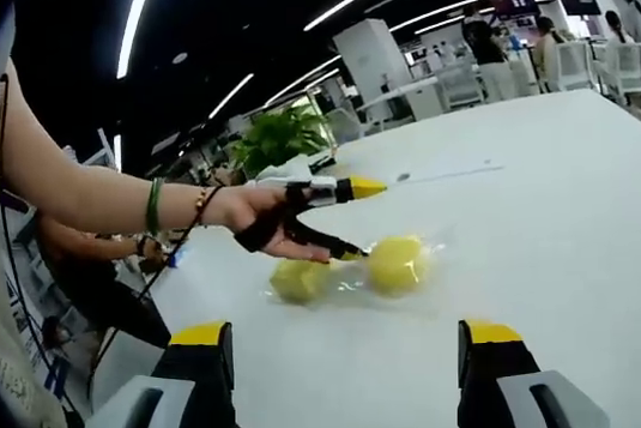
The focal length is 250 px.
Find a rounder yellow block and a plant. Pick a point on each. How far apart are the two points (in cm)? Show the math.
Rounder yellow block: at (398, 265), depth: about 30.4 cm
Plant: at (278, 137), depth: about 81.5 cm
Offset in the image plane: about 43.9 cm
Depth offset = 81.5 - 30.4 = 51.1 cm
Straight-line distance = sqrt(offset in the image plane^2 + depth offset^2) = sqrt(43.9^2 + 51.1^2) = 67.4 cm
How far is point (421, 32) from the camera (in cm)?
466.4
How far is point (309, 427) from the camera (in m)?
0.190
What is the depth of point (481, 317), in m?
0.221
